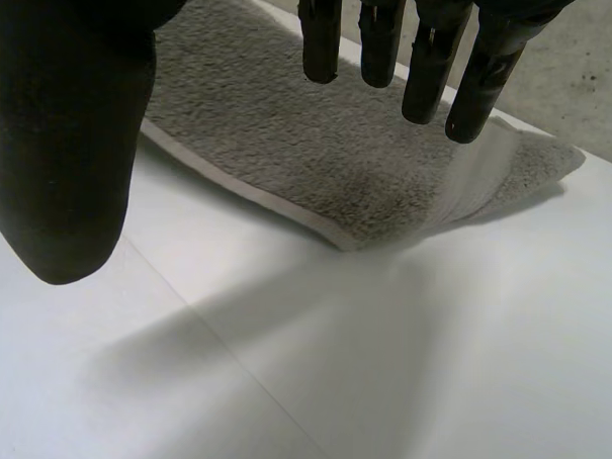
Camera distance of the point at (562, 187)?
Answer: 0.366 meters
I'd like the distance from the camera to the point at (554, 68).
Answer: 0.498 meters
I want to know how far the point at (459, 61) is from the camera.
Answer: 0.565 meters
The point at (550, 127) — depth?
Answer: 0.520 meters
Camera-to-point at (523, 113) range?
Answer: 0.536 meters
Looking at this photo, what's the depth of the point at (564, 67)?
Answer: 0.490 meters
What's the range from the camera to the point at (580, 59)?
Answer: 0.478 meters
